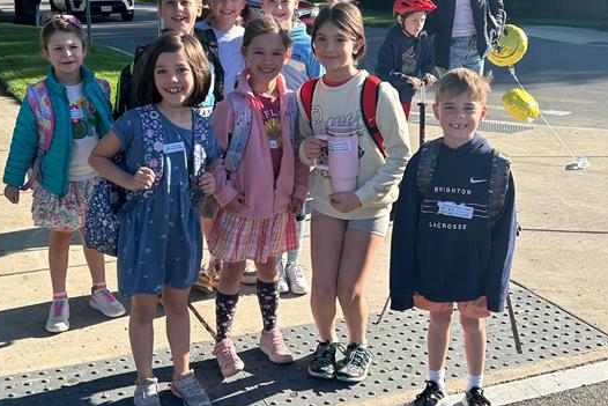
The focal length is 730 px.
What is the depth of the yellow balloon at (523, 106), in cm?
460.2
